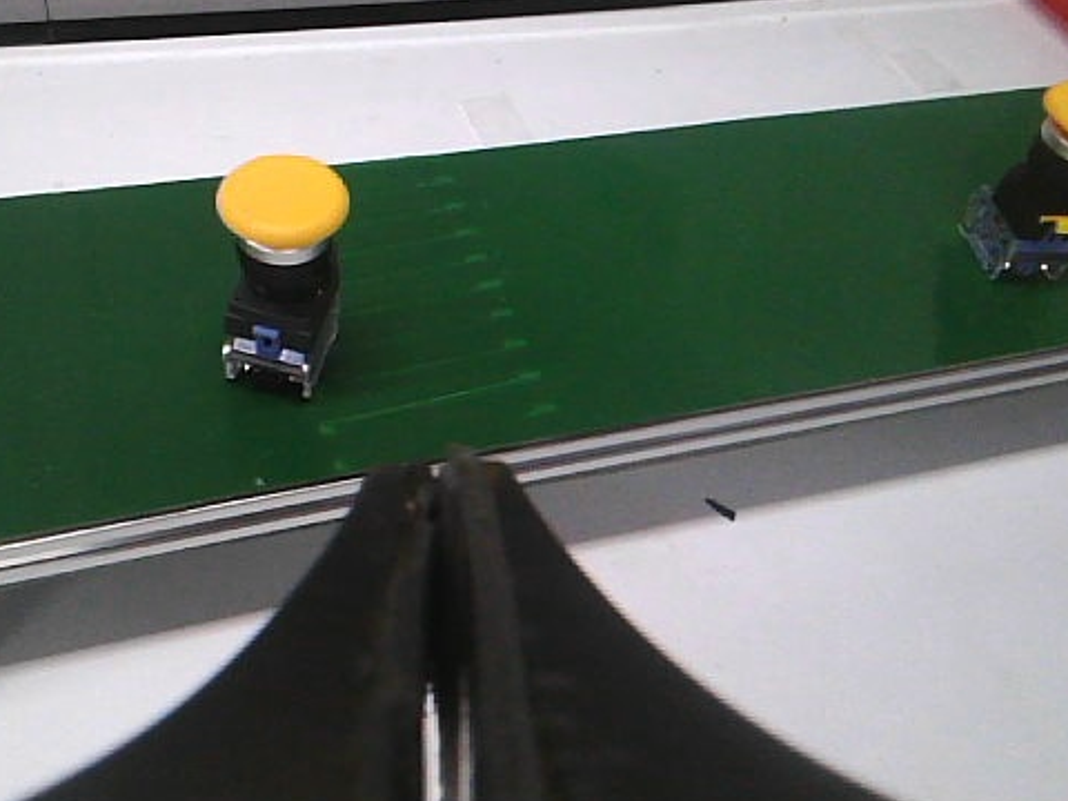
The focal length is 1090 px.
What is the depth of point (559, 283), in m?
0.41
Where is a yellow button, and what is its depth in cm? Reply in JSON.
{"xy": [283, 201], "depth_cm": 31.6}
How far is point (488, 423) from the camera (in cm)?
35.7
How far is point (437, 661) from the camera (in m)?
0.11
